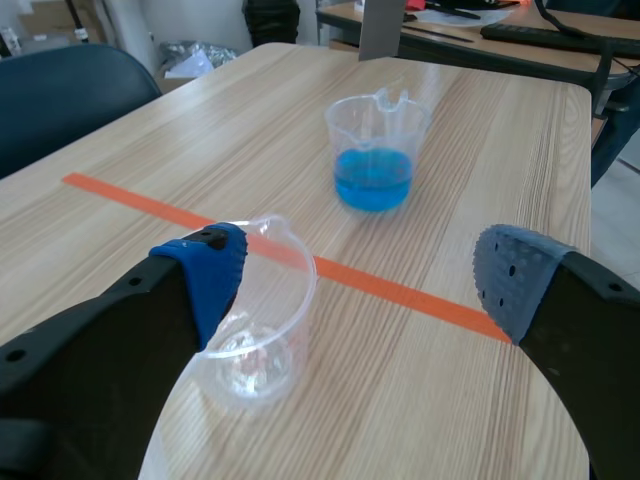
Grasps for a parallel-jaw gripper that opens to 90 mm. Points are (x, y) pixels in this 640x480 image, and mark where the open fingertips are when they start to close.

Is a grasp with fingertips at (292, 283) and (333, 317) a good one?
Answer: No

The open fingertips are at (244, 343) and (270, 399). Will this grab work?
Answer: Yes

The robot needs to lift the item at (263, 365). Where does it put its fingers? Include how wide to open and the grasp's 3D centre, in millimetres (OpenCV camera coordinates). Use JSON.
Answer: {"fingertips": [[247, 322], [294, 405]], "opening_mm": 58, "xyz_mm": [-29, 60, 208]}

